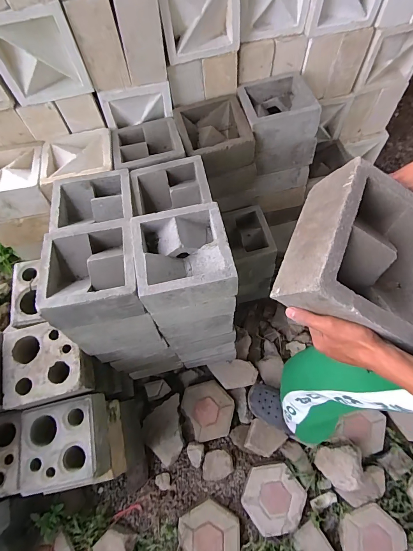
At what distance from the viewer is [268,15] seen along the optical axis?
827 millimetres

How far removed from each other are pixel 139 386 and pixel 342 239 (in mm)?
1017

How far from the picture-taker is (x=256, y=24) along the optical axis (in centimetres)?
83.6

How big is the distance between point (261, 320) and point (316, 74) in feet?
2.989

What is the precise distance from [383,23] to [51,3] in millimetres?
883

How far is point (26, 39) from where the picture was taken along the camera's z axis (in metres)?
0.686

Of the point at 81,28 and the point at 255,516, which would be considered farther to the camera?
the point at 255,516

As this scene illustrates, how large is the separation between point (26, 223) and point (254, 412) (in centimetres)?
95.4

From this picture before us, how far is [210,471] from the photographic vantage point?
106.0cm

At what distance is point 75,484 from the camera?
776 millimetres

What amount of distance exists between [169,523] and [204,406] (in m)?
0.383

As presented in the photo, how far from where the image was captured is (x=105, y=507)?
1063 millimetres

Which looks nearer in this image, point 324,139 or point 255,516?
point 255,516

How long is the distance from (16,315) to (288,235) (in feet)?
3.346

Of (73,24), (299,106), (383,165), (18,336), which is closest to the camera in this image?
(73,24)

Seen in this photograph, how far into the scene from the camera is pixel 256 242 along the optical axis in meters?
1.053

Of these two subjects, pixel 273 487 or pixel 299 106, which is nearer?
pixel 299 106

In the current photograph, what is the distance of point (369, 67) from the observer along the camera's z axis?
0.990 meters

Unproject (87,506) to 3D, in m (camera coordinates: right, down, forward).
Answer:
(-0.410, 0.799, 1.057)

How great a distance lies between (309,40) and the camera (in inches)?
35.08

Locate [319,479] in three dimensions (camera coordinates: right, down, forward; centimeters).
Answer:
(38.9, 70.4, 105.6)

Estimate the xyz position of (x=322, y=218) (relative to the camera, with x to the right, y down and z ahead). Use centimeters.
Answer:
(15.4, -7.6, 40.5)

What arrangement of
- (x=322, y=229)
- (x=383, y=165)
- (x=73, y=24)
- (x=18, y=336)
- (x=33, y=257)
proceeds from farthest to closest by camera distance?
(x=383, y=165), (x=33, y=257), (x=18, y=336), (x=73, y=24), (x=322, y=229)
